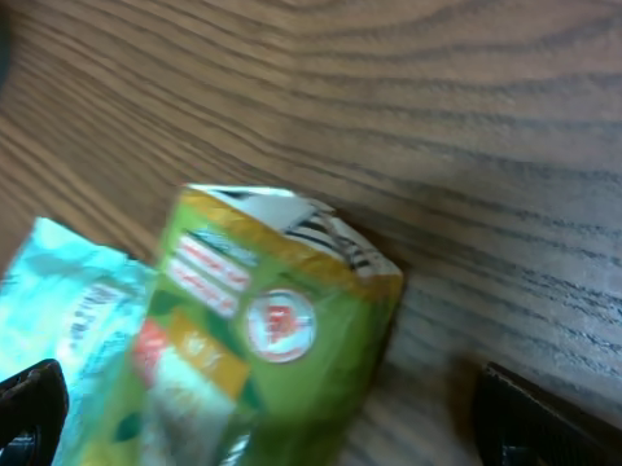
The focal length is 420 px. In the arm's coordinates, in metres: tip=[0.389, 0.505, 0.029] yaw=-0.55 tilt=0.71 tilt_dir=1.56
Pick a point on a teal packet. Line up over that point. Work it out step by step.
Teal packet: at (49, 304)
Spot straight below the gripper: (264, 385)
Gap right in the image ≈ -0.087 m
Gap up in the image ≈ 0.017 m
Image right, in the arm's axes = (cos(yaw), sin(yaw)) = (cos(-0.55), sin(-0.55)) = (0.853, -0.523)
Image up, in the arm's axes = (-sin(yaw), cos(yaw)) = (0.523, 0.853)
Move = gap right × image right + gap up × image up = -0.087 × (0.853, -0.523) + 0.017 × (0.523, 0.853) = (-0.065, 0.060) m
New position = tip + move = (0.389, 0.505) + (-0.065, 0.060) = (0.324, 0.565) m
Distance to move = √((-0.065)² + 0.060²) = 0.088 m
Lined up to begin with (within 0.02 m)? 0.088 ≥ 0.02, so no
